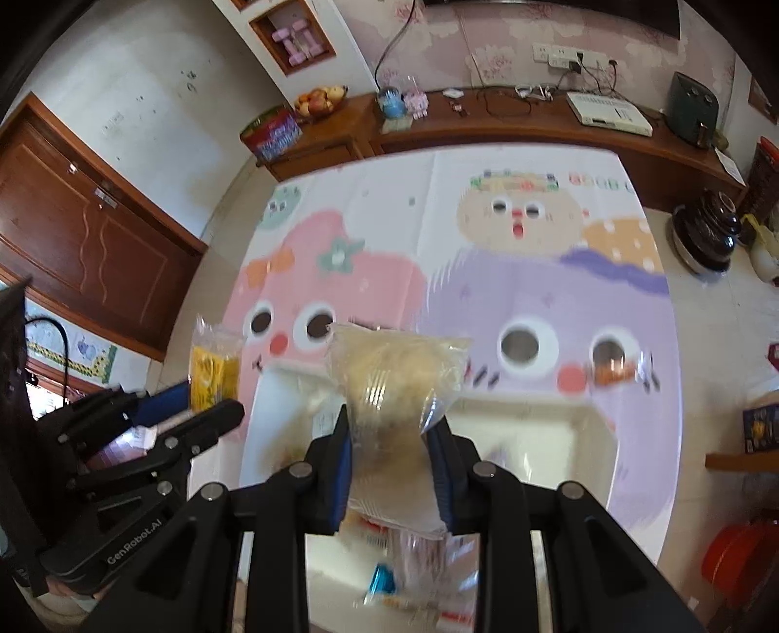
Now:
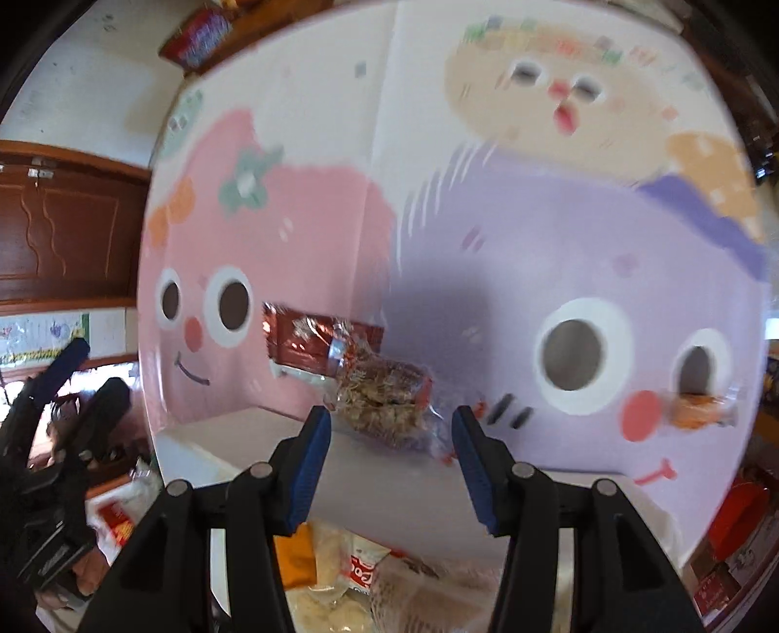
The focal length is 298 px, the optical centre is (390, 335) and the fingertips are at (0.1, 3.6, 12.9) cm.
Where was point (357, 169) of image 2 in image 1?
[408, 258]
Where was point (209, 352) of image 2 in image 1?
[291, 357]
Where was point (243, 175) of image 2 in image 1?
[336, 252]
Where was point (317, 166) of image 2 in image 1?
[385, 254]
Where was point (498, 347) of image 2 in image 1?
[478, 343]
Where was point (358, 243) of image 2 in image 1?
[405, 295]
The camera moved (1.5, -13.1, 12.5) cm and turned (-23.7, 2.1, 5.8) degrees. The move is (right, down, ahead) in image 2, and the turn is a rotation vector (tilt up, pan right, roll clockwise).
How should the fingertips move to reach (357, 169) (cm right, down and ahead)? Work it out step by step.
Match in image 1: (408, 258)
Lens distortion: too large to triangulate
Estimated depth ≈ 18.0 cm
Right of the camera ≈ -2.3 cm
Down from the camera ≈ -11.3 cm
From the fingertips = (right, down, depth) - fingertips = (-2.3, -11.3, 18.0) - (0.1, 3.6, 12.9) = (-2.4, -14.9, 5.1) cm
Between the fingers? no
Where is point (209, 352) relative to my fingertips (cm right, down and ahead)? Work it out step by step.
Match in image 1: (291, 357)
Lens distortion: large, but it mostly cancels out here
Without the rotation = (291, 357) rotated by (23.7, -2.1, -5.8) degrees = (270, 241)
Parallax in y = 241 - 352 = -111 px
Pixels from centre = 241 - 335 = -94 px
Depth = (focal length * move down - pixels from centre * move ahead) / parallax = (298 * (-13.1) - (-94) * 12.5) / (-111) = (-3903.8 - (-1175)) / (-111) = -2728.8 / (-111) = 24.6 cm
Right of the camera ≈ -17.3 cm
Down from the camera ≈ 1.7 cm
From the fingertips = (right, down, depth) - fingertips = (-17.3, 1.7, 24.6) - (0.1, 3.6, 12.9) = (-17.4, -1.9, 11.7) cm
Between the fingers? no
